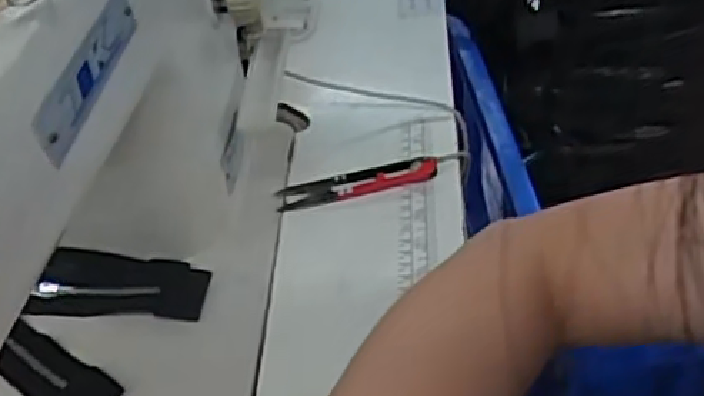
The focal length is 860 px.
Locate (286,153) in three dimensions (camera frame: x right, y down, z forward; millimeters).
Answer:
(-46, -31, 603)

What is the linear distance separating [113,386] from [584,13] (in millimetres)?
528

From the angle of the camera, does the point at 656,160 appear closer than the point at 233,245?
No

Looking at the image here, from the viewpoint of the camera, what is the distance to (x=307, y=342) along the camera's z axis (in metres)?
0.47

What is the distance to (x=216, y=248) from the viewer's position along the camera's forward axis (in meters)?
0.53

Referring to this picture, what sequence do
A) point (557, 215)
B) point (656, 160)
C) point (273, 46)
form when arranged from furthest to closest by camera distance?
point (656, 160) > point (273, 46) > point (557, 215)

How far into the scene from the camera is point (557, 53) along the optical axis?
78.6 cm

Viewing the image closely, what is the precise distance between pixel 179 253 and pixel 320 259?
0.09m

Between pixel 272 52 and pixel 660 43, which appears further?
pixel 660 43

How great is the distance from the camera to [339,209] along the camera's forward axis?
550 millimetres

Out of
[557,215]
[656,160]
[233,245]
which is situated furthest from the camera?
[656,160]

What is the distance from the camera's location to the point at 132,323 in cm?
48.8

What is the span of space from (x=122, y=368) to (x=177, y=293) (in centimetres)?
5.7

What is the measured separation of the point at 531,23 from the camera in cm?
76.2

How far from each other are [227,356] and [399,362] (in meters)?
0.18

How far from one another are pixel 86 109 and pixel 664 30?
60.4cm

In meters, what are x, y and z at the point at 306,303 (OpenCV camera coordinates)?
(-0.026, 0.060, 0.489)

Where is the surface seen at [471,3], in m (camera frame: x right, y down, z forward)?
(0.106, -0.172, 0.763)

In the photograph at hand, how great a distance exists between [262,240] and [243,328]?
0.07 meters

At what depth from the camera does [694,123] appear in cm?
88.0

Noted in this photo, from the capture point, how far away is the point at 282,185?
1.890ft

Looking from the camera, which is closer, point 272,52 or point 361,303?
point 361,303

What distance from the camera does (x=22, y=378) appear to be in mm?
462
